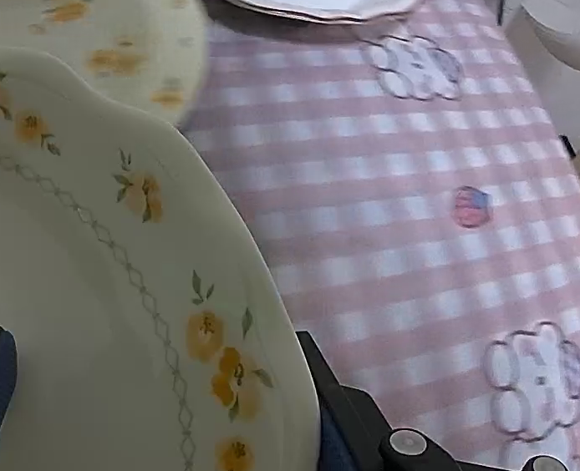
* **depth reading for the spot at 109,14:** 0.24 m.
* **depth reading for the spot at 552,321:** 0.23 m.
* **depth reading for the spot at 488,103:** 0.29 m.
* **depth reading for the spot at 2,361:** 0.10 m.
* **depth reading for the spot at 529,153:** 0.28 m.
* **depth reading for the spot at 430,260:** 0.23 m.
